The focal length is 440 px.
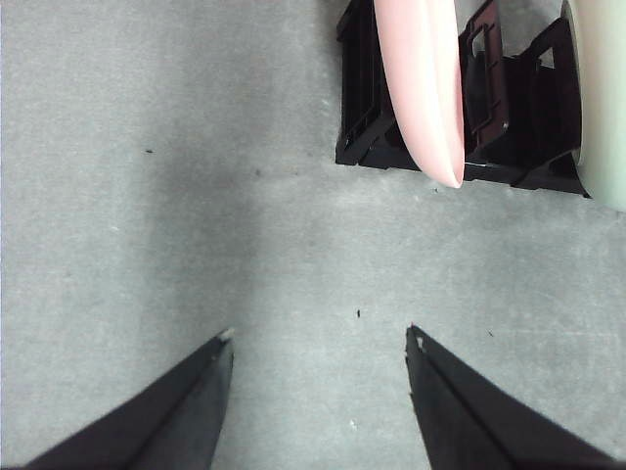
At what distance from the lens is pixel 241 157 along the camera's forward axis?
0.321 metres

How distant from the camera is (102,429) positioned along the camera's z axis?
0.078 meters

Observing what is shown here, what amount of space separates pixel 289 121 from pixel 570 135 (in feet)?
0.680

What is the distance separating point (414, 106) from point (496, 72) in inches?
5.14

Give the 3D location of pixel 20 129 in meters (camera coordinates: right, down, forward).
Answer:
(-0.189, -0.067, 0.280)

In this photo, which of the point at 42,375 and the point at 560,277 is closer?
the point at 42,375

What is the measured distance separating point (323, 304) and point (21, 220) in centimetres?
19.7

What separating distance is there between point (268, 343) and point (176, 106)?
0.177 metres

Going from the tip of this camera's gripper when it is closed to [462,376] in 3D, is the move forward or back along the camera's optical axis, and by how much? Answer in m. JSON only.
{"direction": "back", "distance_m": 0.030}

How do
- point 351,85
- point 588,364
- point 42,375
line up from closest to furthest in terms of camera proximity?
point 42,375, point 351,85, point 588,364

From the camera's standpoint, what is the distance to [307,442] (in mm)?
292

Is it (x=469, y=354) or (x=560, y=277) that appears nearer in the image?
(x=469, y=354)

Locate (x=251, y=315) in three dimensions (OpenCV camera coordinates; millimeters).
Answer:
(-46, 54, 299)

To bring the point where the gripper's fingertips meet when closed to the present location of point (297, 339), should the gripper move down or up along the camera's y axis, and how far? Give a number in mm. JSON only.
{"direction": "down", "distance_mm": 42}

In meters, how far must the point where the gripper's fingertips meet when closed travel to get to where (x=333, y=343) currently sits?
0.194

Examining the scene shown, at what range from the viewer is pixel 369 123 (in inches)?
11.48

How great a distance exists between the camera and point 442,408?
0.310 ft

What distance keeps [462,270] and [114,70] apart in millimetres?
295

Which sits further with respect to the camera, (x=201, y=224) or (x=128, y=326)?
(x=201, y=224)

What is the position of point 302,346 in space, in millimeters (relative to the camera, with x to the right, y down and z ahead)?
(-12, 76, 305)

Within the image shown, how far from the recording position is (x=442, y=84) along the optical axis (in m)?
0.231

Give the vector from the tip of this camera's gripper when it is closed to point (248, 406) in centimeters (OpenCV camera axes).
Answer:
(-4.7, 8.0, 16.3)

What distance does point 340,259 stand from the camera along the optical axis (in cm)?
32.7

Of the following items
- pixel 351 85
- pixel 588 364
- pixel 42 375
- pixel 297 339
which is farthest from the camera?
pixel 588 364

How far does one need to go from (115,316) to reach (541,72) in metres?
0.382

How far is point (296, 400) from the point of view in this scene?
296 millimetres

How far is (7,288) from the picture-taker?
0.854 feet
